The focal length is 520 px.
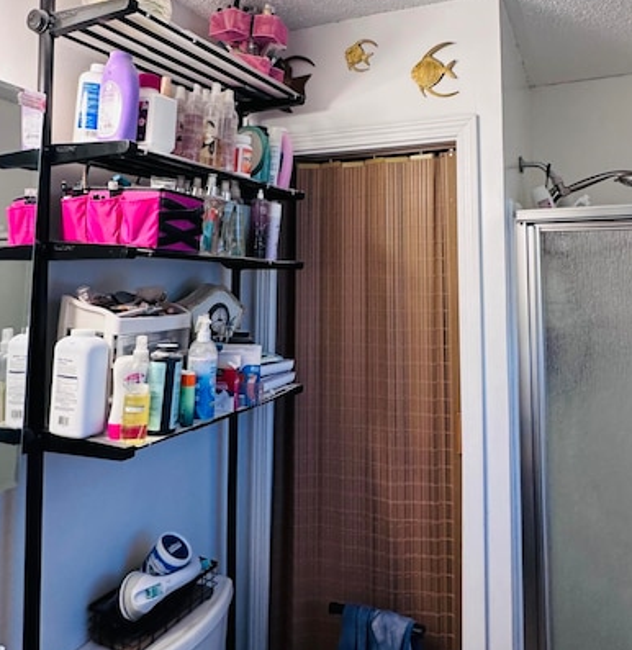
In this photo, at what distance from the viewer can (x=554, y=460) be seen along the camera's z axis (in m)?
1.38

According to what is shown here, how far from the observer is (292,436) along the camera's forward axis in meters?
1.75

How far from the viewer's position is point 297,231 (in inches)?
67.7

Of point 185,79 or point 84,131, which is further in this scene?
point 185,79

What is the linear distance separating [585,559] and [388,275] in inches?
37.0

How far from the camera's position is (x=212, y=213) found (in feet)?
3.89

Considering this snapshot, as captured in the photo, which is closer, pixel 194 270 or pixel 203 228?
pixel 203 228

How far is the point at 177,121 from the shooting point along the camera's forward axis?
115cm

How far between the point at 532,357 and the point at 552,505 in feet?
1.30

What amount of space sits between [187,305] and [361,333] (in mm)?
561

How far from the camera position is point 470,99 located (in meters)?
1.38

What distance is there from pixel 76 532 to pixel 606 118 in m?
2.25

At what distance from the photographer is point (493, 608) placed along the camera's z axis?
4.52ft

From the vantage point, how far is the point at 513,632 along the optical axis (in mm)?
1362

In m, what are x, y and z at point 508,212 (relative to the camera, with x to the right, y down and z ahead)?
(0.53, -0.31, 1.38)

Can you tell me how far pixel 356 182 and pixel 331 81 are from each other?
315mm

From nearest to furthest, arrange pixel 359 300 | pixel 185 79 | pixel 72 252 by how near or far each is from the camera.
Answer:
pixel 72 252, pixel 185 79, pixel 359 300

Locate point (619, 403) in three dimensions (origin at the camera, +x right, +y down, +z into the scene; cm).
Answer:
(80, 20, 131)

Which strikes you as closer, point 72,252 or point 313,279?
point 72,252

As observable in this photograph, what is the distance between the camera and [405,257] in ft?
5.20

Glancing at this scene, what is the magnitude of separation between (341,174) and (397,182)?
0.19 metres

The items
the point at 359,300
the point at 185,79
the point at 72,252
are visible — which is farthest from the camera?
the point at 359,300

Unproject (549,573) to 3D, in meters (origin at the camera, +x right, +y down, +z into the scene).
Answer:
(0.63, 0.66, 1.39)
